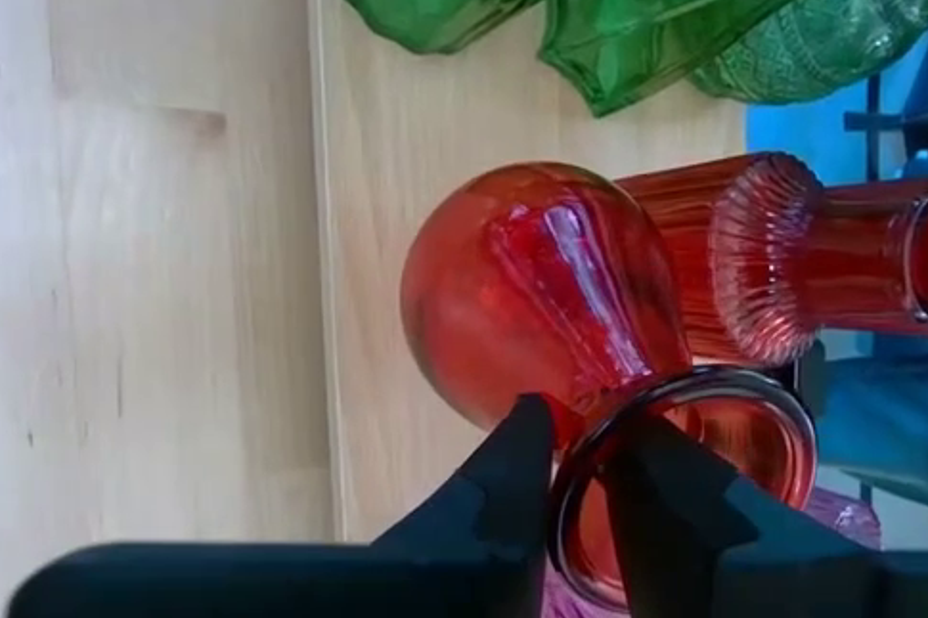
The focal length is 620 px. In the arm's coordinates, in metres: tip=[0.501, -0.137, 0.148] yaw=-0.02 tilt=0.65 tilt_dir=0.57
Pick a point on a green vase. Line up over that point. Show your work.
Green vase: at (429, 4)
Going straight down, the gripper lands at: (371, 368)
Error right in the image ≈ 0.006 m
Error up in the image ≈ 0.105 m
Image right, in the arm's axes = (cos(yaw), sin(yaw)) = (cos(-0.02), sin(-0.02)) = (1.000, -0.020)
Image up, in the arm's axes = (-sin(yaw), cos(yaw)) = (0.020, 1.000)
Move = error right × image right + error up × image up = 0.006 × (1.000, -0.020) + 0.105 × (0.020, 1.000) = (0.008, 0.105) m
New position = tip + move = (0.501, -0.137) + (0.008, 0.105) = (0.509, -0.032) m
Length of the move = √(0.008² + 0.105²) = 0.105 m
Lined up to begin with (within 0.02 m)? 0.105 ≥ 0.02, so no
